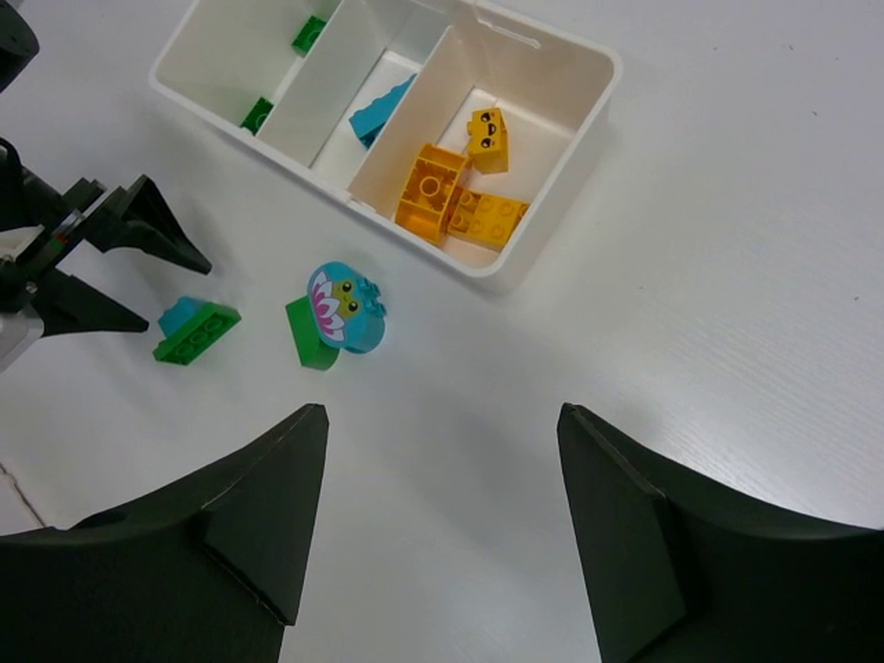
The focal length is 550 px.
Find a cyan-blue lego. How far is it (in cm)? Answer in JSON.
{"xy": [366, 123], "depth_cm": 38.8}
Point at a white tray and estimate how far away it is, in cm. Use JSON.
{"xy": [477, 55], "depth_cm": 36.2}
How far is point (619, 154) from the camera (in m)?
0.369
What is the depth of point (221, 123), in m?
0.351
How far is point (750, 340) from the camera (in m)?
0.327
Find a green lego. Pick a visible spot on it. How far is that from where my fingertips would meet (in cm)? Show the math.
Where the fingertips would meet: pixel (441, 417), depth: about 14.9 cm
Green lego: pixel (213, 321), depth: about 41.7 cm
Ahead = object depth - fingertip depth = 41.7 - 14.9 = 26.8 cm
Right of the fingertips: about -18.1 cm
Down from the fingertips: about -3.5 cm
Distance = sqrt(ahead^2 + right^2 + down^2) = sqrt(26.8^2 + (-18.1)^2 + (-3.5)^2) = 32.5 cm
